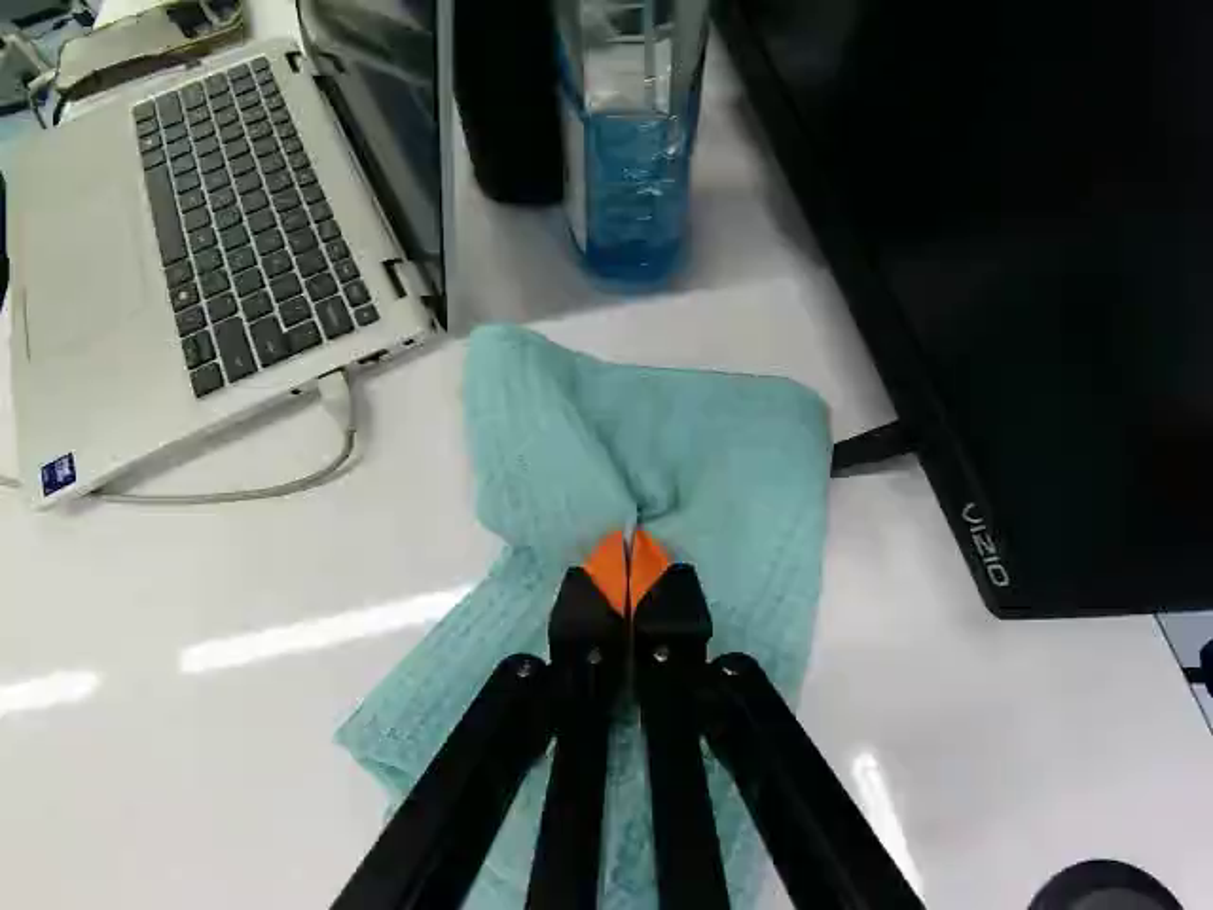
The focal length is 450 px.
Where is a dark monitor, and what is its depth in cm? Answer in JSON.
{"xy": [995, 162], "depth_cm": 13.8}
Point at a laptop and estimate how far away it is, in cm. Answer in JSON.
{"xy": [209, 254], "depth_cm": 26.6}
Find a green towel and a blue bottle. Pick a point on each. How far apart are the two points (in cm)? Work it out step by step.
Green towel: pixel (588, 446), depth ≈ 20.6 cm
Blue bottle: pixel (630, 55), depth ≈ 18.2 cm
Difference across the image ≈ 16.0 cm
Depth difference = 20.6 − 18.2 = 2.4 cm
Total distance = √(difference across the image² + depth difference²) = √(16.0² + 2.4²) = 16.2 cm
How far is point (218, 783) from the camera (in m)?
0.18
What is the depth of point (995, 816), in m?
0.19
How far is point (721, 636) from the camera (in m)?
0.19
